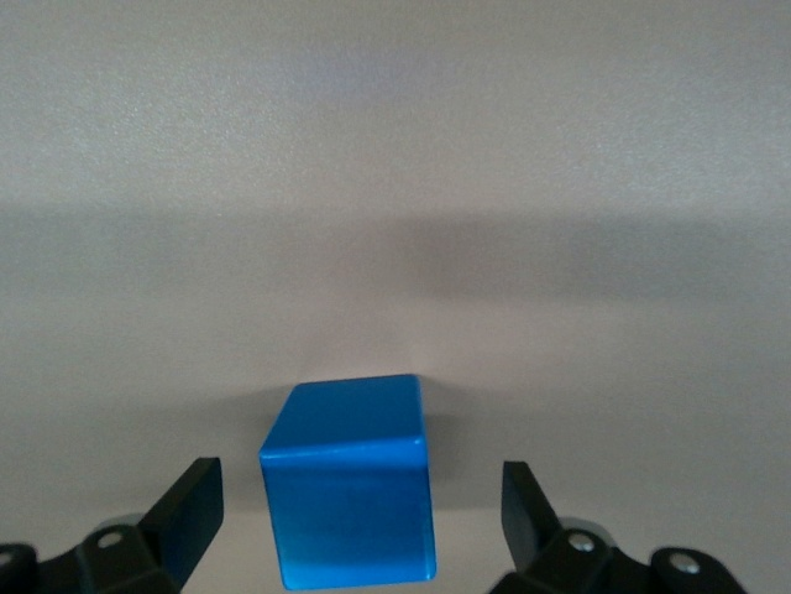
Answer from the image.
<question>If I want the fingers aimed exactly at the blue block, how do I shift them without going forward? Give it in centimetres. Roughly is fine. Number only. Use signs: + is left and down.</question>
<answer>[0, -2]</answer>
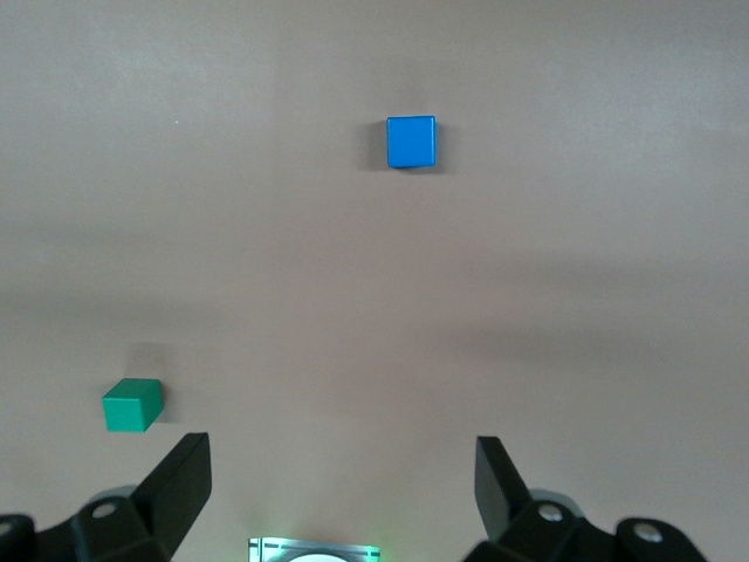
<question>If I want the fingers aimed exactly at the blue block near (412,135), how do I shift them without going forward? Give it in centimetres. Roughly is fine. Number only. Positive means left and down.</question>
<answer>[-5, -17]</answer>
